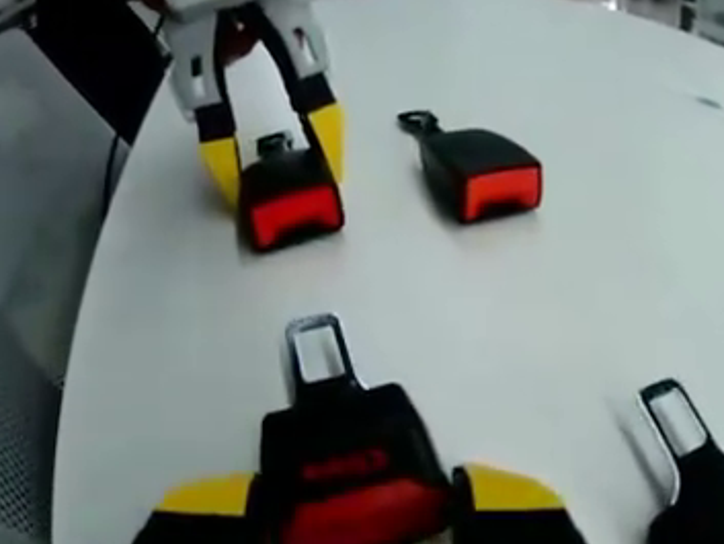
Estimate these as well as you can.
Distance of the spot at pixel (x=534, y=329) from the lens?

16.4 cm

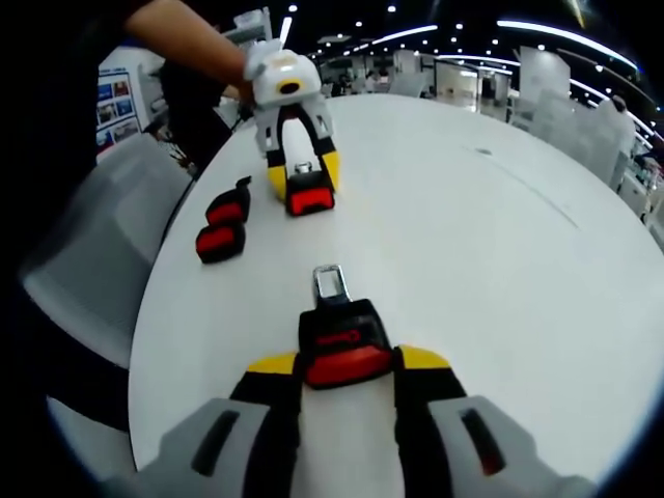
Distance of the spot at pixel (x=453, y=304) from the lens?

14.2 cm

